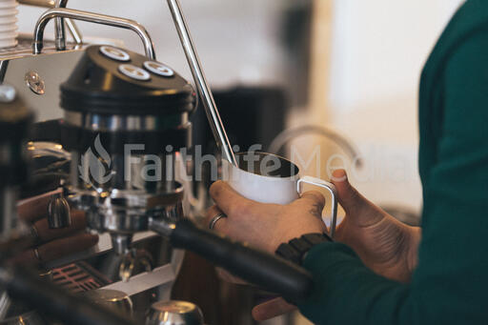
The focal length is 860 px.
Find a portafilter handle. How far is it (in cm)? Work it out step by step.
Position in the image: (239, 259)
Endpoints: (150, 221), (310, 290)
Apparent size = sqrt((310 - 150)^2 + (290 - 221)^2) = 174 px
Actual size: about 13.0 cm
Depth = focal length * actual size / apparent size = 860 * 13.0 / 174 = 64.3 cm
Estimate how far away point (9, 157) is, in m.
0.560
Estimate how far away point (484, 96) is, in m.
0.658
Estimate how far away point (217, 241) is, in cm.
65.3
